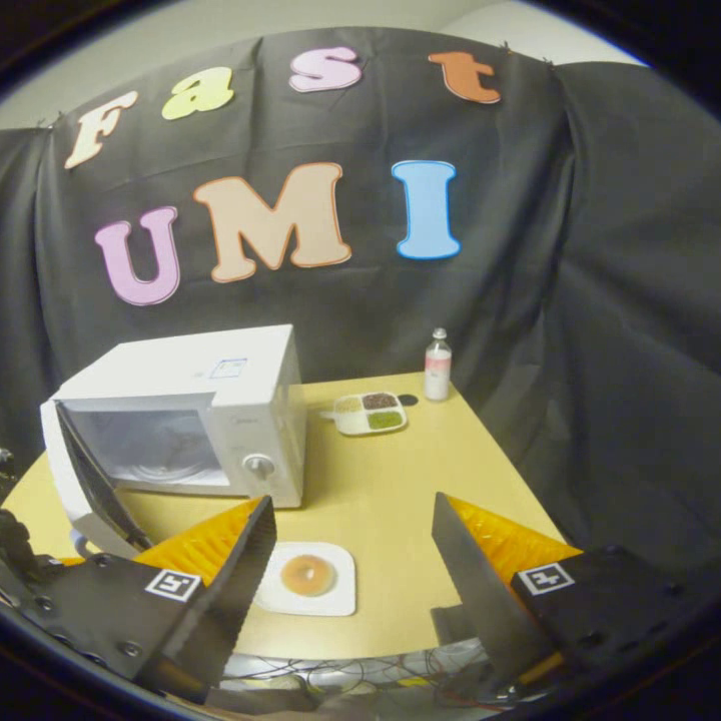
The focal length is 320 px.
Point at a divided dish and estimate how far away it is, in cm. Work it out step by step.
Location: (369, 413)
Endpoints: (326, 417), (403, 409)
Size in pixels = √((403 − 326)² + (417 − 409)²) = 77 px
Actual size ≈ 18.5 cm
Depth = focal length × actual size / size in pixels = 320 × 18.5 / 77 = 76.9 cm
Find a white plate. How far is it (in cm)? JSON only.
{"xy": [334, 603], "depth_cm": 31.8}
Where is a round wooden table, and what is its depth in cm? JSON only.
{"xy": [411, 481], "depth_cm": 54.4}
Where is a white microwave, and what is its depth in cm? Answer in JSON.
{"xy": [190, 386], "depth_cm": 42.5}
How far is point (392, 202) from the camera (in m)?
0.67
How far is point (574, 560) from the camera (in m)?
0.07
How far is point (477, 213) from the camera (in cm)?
70.2
